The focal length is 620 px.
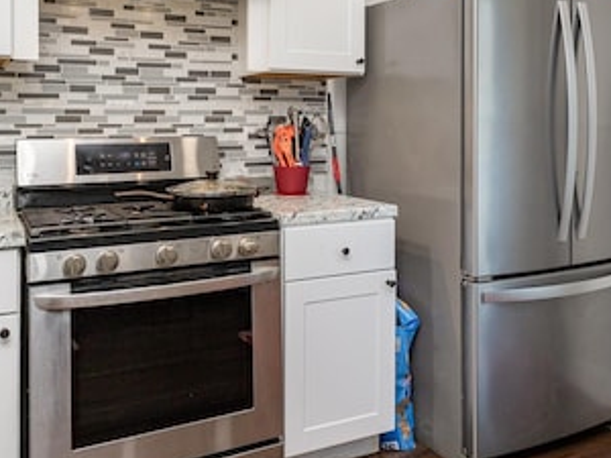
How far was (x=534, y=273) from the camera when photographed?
239cm

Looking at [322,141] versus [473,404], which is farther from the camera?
[322,141]

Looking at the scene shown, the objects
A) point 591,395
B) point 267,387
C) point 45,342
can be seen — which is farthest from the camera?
point 591,395

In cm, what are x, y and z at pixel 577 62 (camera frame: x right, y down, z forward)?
(103, -64, 236)

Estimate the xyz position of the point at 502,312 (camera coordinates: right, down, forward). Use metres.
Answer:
(0.69, 0.28, 2.31)

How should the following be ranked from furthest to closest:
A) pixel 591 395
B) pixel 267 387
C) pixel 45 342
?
pixel 591 395 > pixel 267 387 > pixel 45 342

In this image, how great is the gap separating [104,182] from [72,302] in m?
0.69

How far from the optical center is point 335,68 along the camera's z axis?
249cm

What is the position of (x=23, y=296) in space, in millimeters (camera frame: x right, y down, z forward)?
(-786, 181, 1716)

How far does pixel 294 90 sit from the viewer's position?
9.14 feet

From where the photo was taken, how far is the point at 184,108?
8.29 ft

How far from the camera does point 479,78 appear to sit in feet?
7.03

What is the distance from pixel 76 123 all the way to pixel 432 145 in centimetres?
137

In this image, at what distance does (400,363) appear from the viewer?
2.48 m

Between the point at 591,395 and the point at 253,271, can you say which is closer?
the point at 253,271

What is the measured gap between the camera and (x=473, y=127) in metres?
2.18

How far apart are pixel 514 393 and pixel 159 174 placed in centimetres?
154

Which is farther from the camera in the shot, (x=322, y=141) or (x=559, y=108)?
(x=322, y=141)

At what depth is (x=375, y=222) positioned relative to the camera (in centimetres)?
228

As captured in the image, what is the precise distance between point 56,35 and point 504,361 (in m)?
2.04

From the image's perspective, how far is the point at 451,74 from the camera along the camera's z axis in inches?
88.1

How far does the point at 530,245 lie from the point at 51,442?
171 centimetres

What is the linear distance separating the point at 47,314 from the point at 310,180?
4.74 ft
